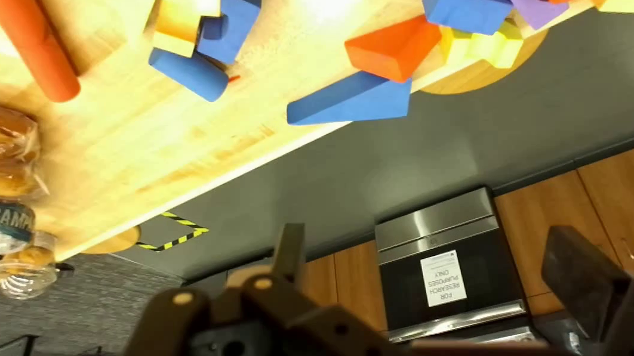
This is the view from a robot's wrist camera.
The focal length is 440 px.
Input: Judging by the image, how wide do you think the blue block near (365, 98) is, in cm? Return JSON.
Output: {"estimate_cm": 5.0}
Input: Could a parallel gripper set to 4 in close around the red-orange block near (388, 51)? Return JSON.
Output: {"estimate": true}
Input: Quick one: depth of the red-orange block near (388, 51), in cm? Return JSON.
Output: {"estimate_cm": 45.0}
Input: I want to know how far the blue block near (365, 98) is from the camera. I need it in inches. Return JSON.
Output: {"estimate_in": 19.8}
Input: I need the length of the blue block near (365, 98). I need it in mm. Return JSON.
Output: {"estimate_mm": 141}
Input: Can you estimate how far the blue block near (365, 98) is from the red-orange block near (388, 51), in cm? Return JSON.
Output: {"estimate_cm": 6.7}
